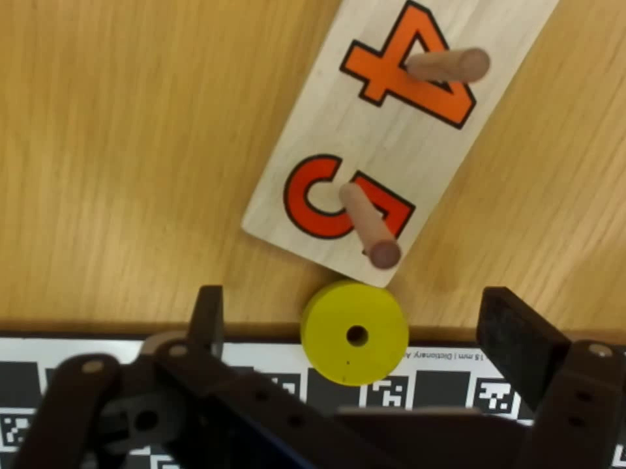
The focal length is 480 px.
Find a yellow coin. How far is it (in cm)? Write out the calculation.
Position in the image: (355, 327)
Edge pixels: (302, 321), (405, 347)
Size in the image = √((405 − 302)² + (347 − 321)²) = 106 px
Real size ≈ 3.6 cm
Distance from the camera = focal length × real size ÷ size in the image = 480 × 3.6 ÷ 106 = 16.3 cm
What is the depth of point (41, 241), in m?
0.168
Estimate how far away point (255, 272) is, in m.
0.172
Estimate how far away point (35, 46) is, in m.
0.147
